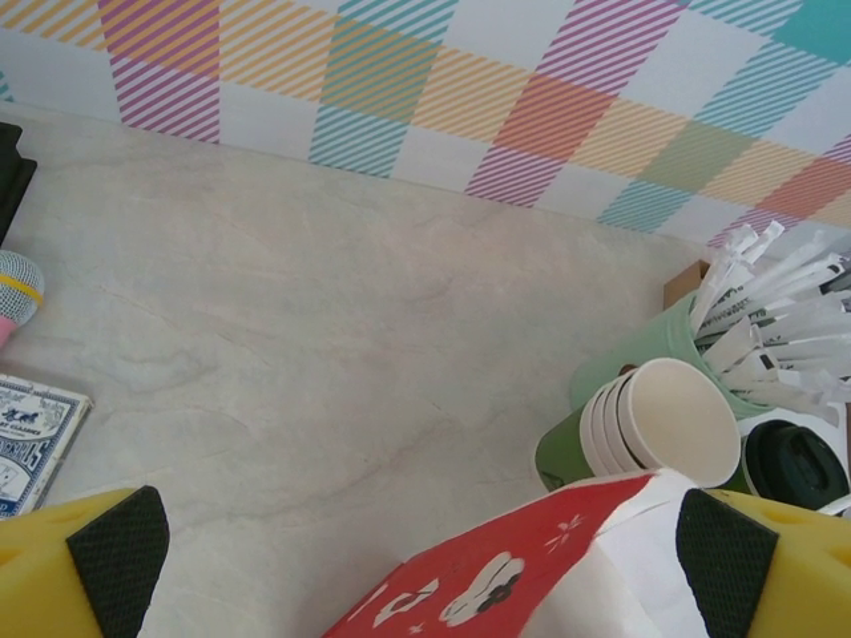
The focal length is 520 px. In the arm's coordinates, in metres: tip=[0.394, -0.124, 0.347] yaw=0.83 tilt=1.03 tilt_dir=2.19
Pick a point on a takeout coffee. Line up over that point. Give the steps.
Takeout coffee: at (794, 465)
Spot straight below the gripper: (262, 600)
Error right in the image: about 0.379 m
Error up in the image: about 0.091 m
Image right, in the arm's axes = (cos(yaw), sin(yaw)) = (cos(0.83), sin(0.83)) = (0.675, 0.738)
Image up, in the arm's axes = (-sin(yaw), cos(yaw)) = (-0.738, 0.675)
Move = error right * image right + error up * image up = 0.379 * (0.675, 0.738) + 0.091 * (-0.738, 0.675) = (0.189, 0.341) m
New position = tip + move = (0.394, -0.124) + (0.189, 0.341) = (0.583, 0.217) m
Length of the move = sqrt(0.189^2 + 0.341^2) = 0.390 m
Lined up already (within 0.02 m)? 0.390 >= 0.02, so no
